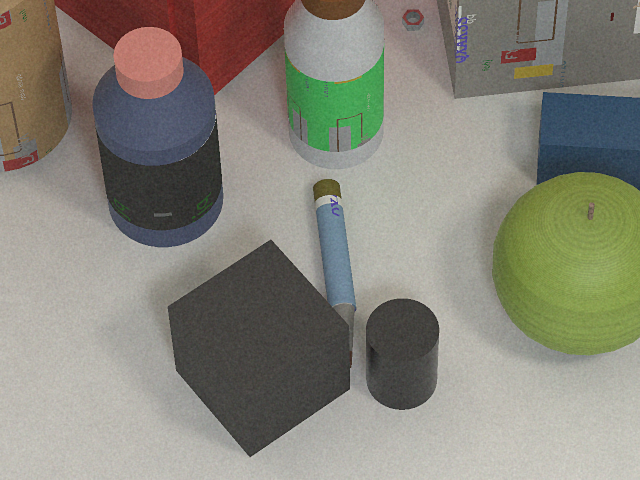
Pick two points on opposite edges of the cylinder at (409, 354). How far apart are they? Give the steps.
Real size ≈ 3.1 cm
Edge pixels: (366, 354), (437, 354)
Size in pixels = 437 - 366 = 71 px
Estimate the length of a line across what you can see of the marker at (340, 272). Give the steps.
Real size ≈ 1.3 cm
Edge pixels: (324, 275), (351, 271)
Size in pixels = sqrt((351 - 324)^2 + (275 - 271)^2) = 27 px
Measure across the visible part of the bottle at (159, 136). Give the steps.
Real size ≈ 5.4 cm
Edge pixels: (98, 145), (217, 128)
Size in pixels = sqrt((217 - 98)^2 + (145 - 128)^2) = 120 px
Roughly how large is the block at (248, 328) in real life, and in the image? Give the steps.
Real size ≈ 7.9 cm
Edge pixels: (214, 277), (309, 416)
Size in pixels = sqrt((309 - 214)^2 + (416 - 277)^2) = 168 px
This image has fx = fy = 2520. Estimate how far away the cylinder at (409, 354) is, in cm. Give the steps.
Depth = focal length * real size / size in pixels = 2520 * 3.1 / 71 = 110.0 cm
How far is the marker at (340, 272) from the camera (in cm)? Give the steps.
Depth = focal length * real size / size in pixels = 2520 * 1.3 / 27 = 121.3 cm
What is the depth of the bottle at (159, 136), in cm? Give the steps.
Depth = focal length * real size / size in pixels = 2520 * 5.4 / 120 = 113.4 cm
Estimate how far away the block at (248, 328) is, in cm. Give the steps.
Depth = focal length * real size / size in pixels = 2520 * 7.9 / 168 = 118.5 cm
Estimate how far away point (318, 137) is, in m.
1.192
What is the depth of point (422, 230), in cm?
119.3
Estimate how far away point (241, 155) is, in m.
1.218
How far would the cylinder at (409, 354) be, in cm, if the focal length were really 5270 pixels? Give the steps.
Depth = focal length * real size / size in pixels = 5270 * 3.1 / 71 = 230.1 cm
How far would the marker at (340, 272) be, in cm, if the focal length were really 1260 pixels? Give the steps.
Depth = focal length * real size / size in pixels = 1260 * 1.3 / 27 = 60.7 cm
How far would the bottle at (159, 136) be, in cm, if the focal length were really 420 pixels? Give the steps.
Depth = focal length * real size / size in pixels = 420 * 5.4 / 120 = 18.9 cm
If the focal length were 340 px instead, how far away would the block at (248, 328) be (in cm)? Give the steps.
Depth = focal length * real size / size in pixels = 340 * 7.9 / 168 = 16.0 cm
